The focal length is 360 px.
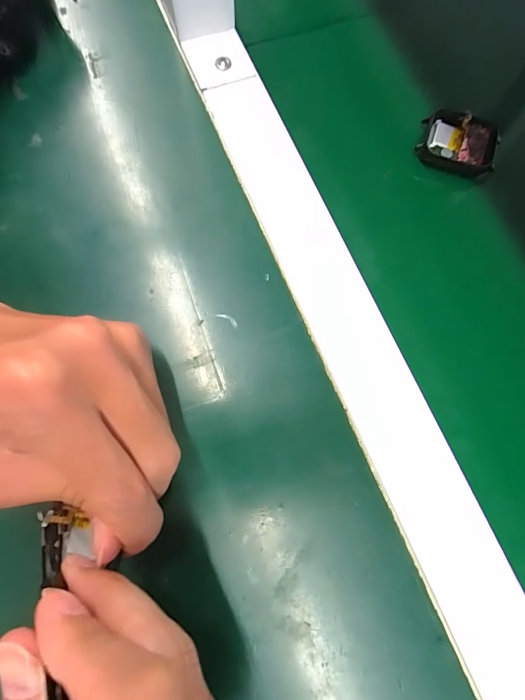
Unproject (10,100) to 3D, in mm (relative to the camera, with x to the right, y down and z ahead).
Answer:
(-155, -153, 222)

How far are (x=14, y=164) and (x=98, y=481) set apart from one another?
0.670 feet

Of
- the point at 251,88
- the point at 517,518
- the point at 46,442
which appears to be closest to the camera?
the point at 46,442

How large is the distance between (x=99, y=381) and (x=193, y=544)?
0.315 ft

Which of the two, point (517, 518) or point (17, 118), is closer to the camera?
point (17, 118)

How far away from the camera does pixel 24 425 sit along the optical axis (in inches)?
4.28

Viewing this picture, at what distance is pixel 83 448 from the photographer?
0.374 ft

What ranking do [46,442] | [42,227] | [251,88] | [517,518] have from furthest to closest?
[517,518] > [251,88] > [42,227] > [46,442]

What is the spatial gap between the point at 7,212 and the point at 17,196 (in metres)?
0.010

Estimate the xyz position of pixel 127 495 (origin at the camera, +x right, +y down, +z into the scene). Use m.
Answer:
(-0.047, 0.051, 0.126)

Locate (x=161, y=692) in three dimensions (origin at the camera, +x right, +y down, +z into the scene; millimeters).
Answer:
(-25, 85, 89)

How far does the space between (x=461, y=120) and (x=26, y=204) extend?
268mm

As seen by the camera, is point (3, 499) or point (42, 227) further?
point (42, 227)

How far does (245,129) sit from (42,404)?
0.207m

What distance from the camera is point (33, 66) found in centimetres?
22.6

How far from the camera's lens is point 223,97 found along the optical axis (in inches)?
9.18

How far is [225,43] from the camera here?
0.766 ft

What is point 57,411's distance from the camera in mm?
109

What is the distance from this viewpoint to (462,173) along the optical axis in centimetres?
22.6

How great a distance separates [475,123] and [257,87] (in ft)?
0.457

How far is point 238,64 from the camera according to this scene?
23.4 centimetres

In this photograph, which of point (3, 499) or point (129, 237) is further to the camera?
point (129, 237)

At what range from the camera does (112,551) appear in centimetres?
13.4
